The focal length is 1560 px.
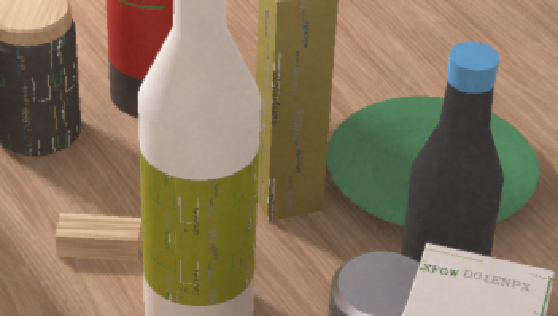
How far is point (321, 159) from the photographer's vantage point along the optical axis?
114.3 cm

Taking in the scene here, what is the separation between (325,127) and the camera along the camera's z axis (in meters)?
1.125

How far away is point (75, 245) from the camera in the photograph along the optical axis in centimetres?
112.0

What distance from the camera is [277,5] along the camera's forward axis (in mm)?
1043

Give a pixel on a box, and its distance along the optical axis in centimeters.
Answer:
(294, 88), 109.2 centimeters

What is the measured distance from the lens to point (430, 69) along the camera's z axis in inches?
52.13
